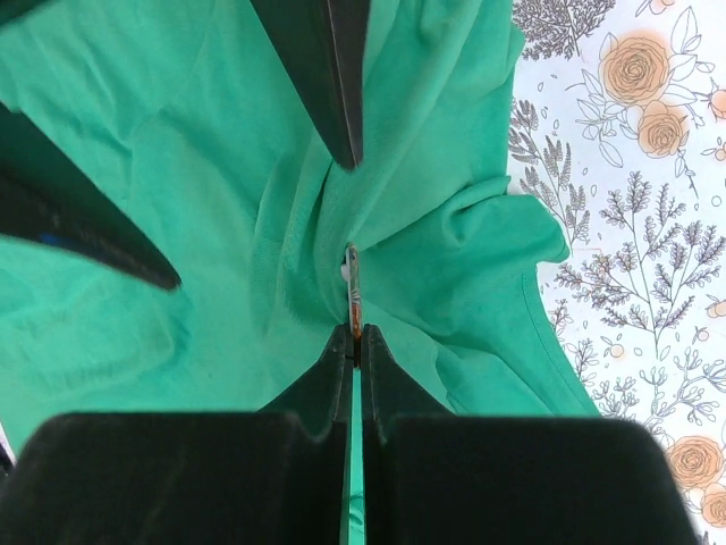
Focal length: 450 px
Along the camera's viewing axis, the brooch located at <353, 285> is 15 cm out.
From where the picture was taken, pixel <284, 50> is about 13 cm away.
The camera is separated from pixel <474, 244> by 28 cm.
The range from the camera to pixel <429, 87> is 25 cm.
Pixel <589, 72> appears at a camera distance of 27 cm.
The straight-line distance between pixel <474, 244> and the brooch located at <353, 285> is 15 cm.
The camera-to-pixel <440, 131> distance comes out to 27 cm.
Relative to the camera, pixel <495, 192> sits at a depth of 28 cm.
